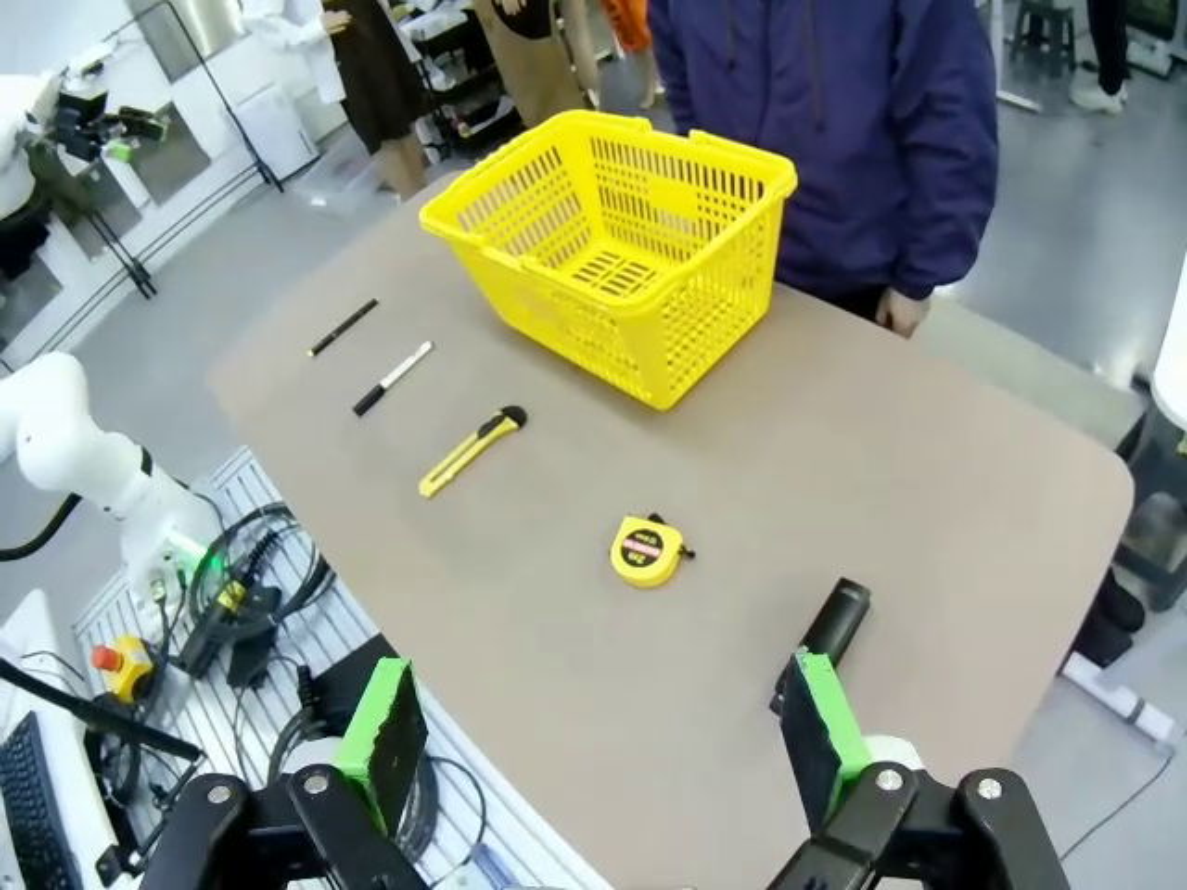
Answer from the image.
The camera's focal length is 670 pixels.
Input: For the marker @ <384, 384> to end up at the tape measure @ <650, 547>, does it shift right or left?
Output: right
Input: Is the tape measure @ <650, 547> too big across to fit between gripper fingers set to 0.1 meters? Answer yes or no.
Output: no
Input: Left or right: which way does the marker @ <384, 384> travel to reach the basket @ <620, 240> in this shot?
Output: right
